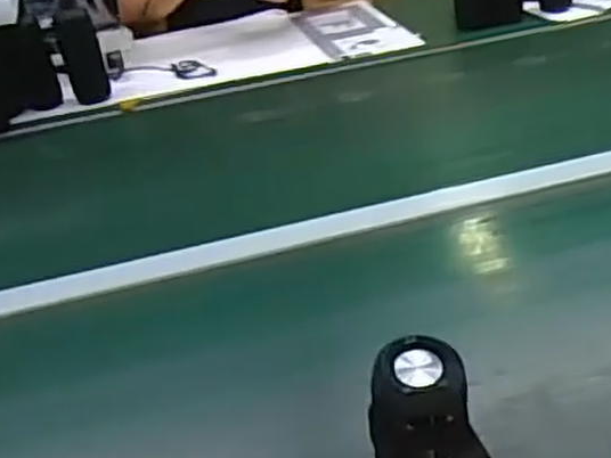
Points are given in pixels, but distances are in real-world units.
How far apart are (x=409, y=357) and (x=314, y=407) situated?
31.0 cm

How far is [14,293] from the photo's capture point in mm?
1409

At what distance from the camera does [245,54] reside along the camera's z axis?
5.288 feet

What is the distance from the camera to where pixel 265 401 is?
879 millimetres

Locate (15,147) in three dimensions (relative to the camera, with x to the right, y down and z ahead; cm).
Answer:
(-52.0, -14.5, 147.9)

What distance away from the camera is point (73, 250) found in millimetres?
1631

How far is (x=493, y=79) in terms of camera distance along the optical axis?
1671 mm

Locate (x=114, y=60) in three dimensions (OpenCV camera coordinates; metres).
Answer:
(-0.358, -0.314, 1.549)

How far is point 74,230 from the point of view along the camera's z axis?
1605 mm

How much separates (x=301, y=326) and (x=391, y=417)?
361 millimetres

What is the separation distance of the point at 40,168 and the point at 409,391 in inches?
44.64

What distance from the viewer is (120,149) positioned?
1533mm

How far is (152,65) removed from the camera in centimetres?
159.3

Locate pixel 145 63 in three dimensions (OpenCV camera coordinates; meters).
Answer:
(-0.311, -0.320, 1.601)

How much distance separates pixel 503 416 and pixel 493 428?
0.94 inches

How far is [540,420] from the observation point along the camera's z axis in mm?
663
